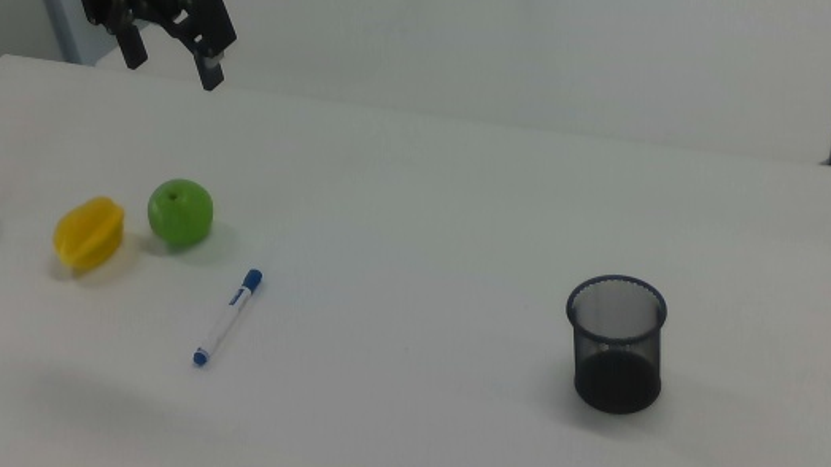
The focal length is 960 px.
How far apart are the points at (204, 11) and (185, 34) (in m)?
0.04
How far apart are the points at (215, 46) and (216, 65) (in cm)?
3.8
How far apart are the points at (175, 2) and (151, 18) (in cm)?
3.9
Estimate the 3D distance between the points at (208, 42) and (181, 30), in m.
0.03
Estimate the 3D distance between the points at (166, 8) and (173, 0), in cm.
1.4
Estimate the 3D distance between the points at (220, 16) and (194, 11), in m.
0.02
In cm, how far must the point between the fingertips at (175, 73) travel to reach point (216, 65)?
6.1
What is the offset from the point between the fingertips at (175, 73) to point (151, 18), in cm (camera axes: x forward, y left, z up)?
-5.4, 0.8, 4.3
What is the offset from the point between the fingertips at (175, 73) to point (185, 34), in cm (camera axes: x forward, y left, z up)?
-6.7, -2.3, 2.8
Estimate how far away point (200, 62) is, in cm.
83.1
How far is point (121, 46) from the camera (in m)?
0.88
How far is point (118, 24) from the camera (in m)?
0.85
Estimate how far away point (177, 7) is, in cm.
80.7
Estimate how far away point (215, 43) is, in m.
0.80
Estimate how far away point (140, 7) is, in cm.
80.9
